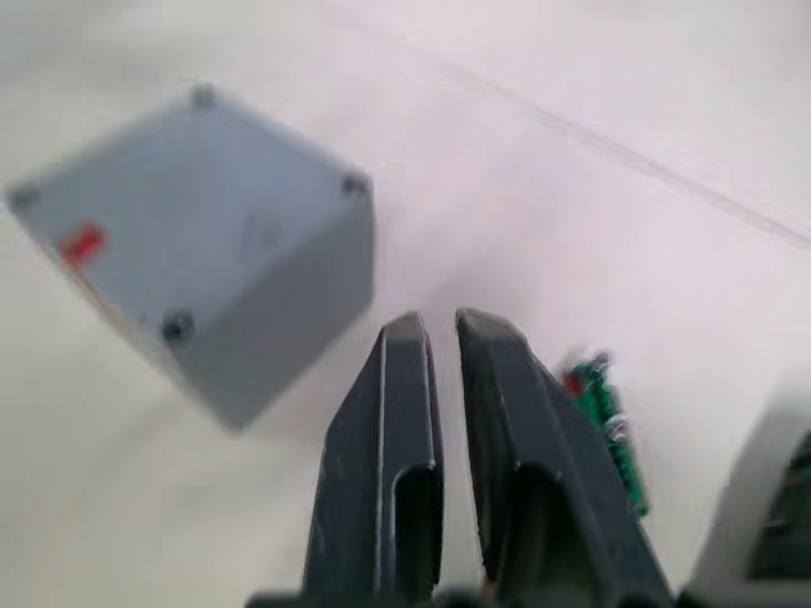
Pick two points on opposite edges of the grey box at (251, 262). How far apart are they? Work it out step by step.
True size ≈ 8.9 cm
Endpoints: (124, 133), (329, 341)
Size in pixels = √((329 − 124)² + (341 − 133)²) = 292 px
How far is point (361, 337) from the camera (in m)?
0.176
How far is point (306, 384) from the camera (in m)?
0.166
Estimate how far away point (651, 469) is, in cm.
14.7
